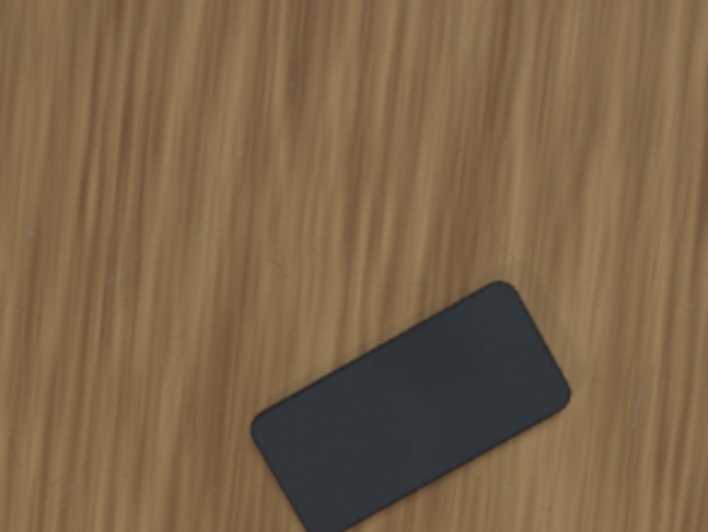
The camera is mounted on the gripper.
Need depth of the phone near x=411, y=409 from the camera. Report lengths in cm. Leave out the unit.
38

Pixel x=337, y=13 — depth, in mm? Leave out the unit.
398

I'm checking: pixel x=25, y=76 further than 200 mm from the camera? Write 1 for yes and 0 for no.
1

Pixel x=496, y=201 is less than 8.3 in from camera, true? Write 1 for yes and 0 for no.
0

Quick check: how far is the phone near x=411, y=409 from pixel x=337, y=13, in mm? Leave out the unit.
191

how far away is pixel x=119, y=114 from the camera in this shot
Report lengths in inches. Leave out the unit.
16

